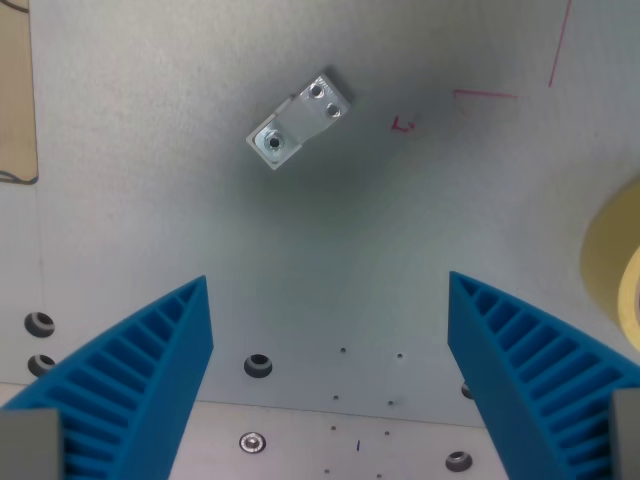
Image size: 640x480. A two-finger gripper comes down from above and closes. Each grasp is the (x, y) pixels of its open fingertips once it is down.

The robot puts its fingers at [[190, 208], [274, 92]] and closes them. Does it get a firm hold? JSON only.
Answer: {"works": false, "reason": "finger_hits_object"}

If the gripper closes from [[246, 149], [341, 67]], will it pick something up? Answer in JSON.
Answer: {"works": true}

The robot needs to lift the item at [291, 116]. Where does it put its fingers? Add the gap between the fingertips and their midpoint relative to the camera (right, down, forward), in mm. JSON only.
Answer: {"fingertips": [[269, 83], [325, 148]], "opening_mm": 44, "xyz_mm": [-12, -72, 317]}

